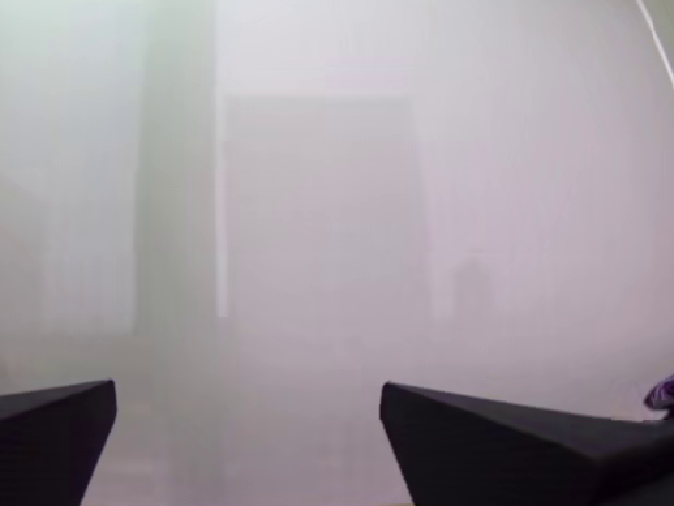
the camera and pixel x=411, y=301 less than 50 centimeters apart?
No.
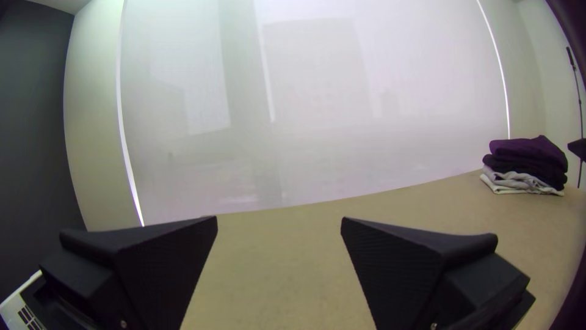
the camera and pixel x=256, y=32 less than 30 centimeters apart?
No.
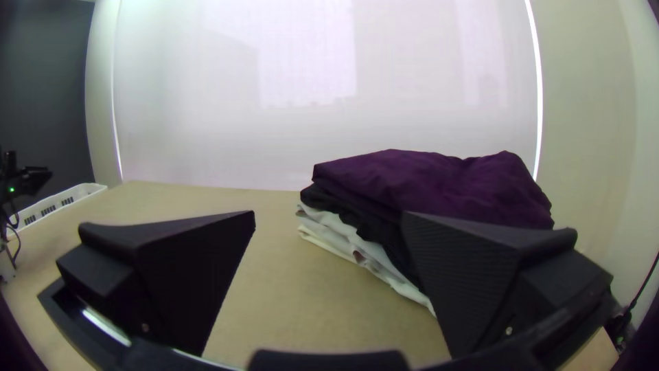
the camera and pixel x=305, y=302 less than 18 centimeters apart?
No.
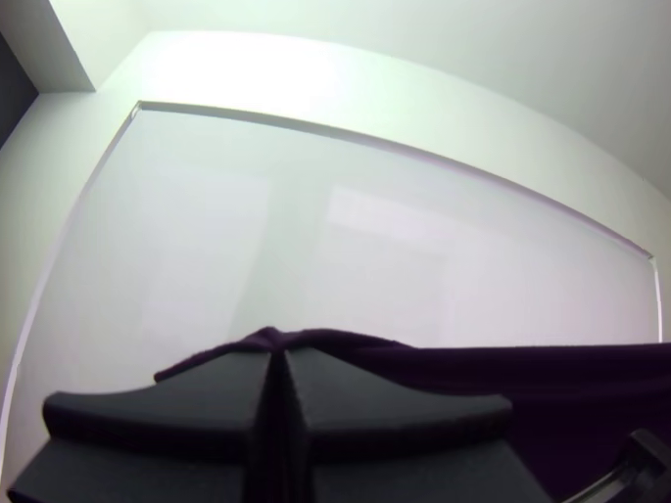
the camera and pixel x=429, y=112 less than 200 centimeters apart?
Yes.
